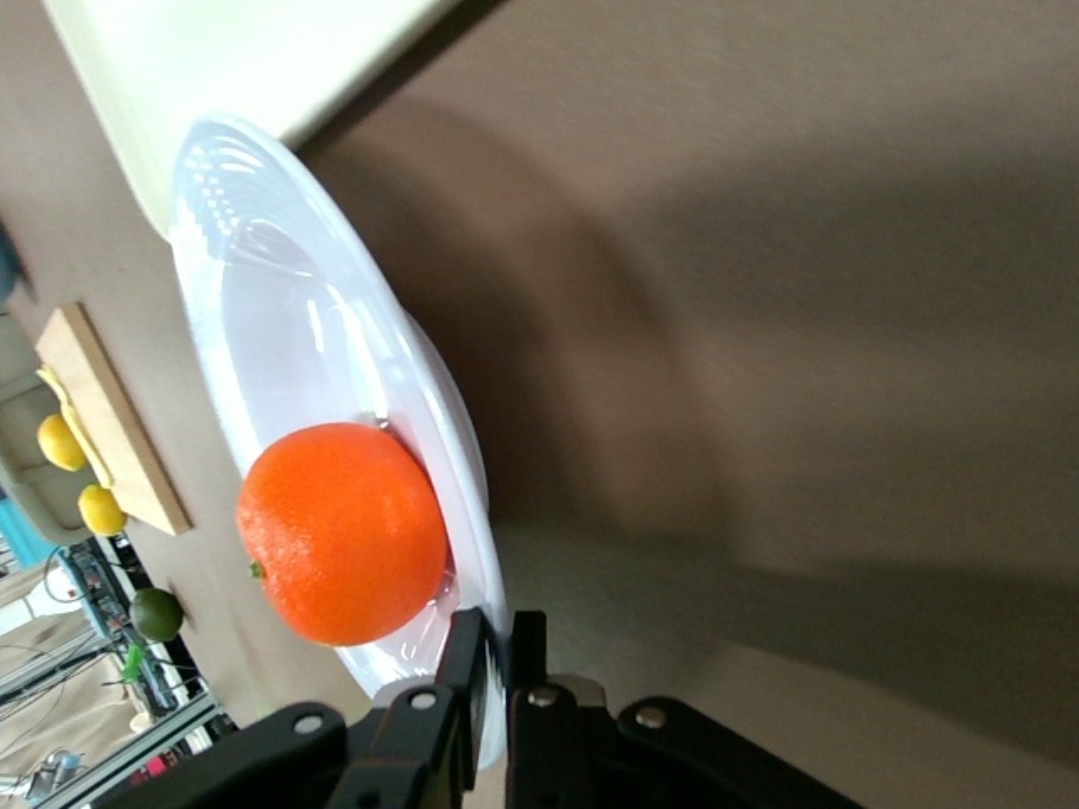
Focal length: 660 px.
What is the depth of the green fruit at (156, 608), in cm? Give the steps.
Physical size ≈ 7.6 cm
Edge pixels: (156, 589), (156, 641)
Apparent size = 641 - 589 = 52 px
Depth = focal length × physical size / apparent size = 660 × 7.6 / 52 = 96.5 cm
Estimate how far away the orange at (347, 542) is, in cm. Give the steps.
Physical size ≈ 6.4 cm
Edge pixels: (305, 428), (382, 635)
Apparent size = √((382 - 305)² + (635 - 428)²) = 221 px
Depth = focal length × physical size / apparent size = 660 × 6.4 / 221 = 19.1 cm
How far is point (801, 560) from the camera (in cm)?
14.0
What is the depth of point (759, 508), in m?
0.143
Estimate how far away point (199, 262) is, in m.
0.221
